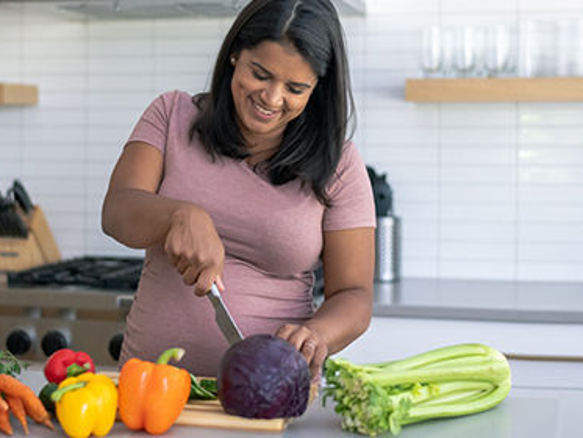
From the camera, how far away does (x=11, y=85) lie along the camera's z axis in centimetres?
344

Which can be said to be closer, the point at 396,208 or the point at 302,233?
the point at 302,233

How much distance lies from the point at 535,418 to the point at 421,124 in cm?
190

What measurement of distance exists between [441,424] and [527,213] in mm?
1921

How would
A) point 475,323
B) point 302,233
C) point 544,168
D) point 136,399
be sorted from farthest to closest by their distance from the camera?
point 544,168
point 475,323
point 302,233
point 136,399

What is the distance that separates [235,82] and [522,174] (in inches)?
67.3

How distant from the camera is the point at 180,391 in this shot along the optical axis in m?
1.42

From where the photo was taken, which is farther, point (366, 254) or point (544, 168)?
point (544, 168)

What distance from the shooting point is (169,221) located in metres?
1.65

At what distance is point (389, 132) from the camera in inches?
134

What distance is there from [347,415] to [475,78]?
1.84 metres

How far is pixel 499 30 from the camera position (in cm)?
319

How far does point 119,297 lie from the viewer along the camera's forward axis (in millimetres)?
2887

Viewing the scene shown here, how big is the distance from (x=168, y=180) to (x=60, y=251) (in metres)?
1.76

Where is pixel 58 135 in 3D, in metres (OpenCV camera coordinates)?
(-0.76, -0.27, 3.60)

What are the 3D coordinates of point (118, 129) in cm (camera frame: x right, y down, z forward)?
(-56, -29, 357)

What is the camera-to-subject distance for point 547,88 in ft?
10.1

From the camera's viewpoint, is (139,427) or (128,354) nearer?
(139,427)

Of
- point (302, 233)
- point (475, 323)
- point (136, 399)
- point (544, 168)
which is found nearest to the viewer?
point (136, 399)

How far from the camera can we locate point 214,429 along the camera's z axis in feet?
4.81

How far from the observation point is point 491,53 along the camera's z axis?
3.20m

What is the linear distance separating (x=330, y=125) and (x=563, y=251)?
1.61m

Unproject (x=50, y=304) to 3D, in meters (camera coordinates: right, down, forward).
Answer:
(-0.64, 0.23, 2.92)
